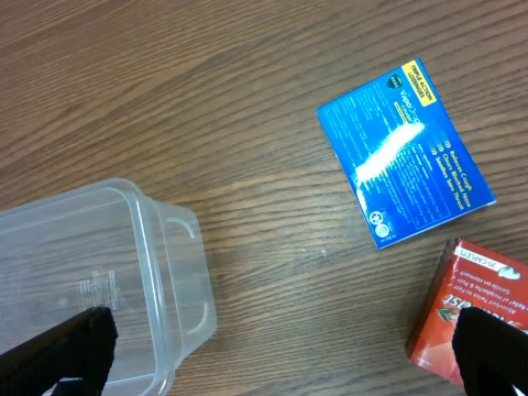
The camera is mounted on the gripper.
Is the gripper's right side, from the camera's view, the side facing the blue packet seen at (x=418, y=183)?
Yes.
Because of the container seen at (x=96, y=246), which side of the frame is the safe lane, right or left?
Right.
Would the horizontal pixel coordinate of the centre be larger than that of the container seen at (x=96, y=246)?
Yes.
Which side of the blue packet seen at (x=418, y=183) is its near side to the gripper, left or right, as the camera sees it?
Left.
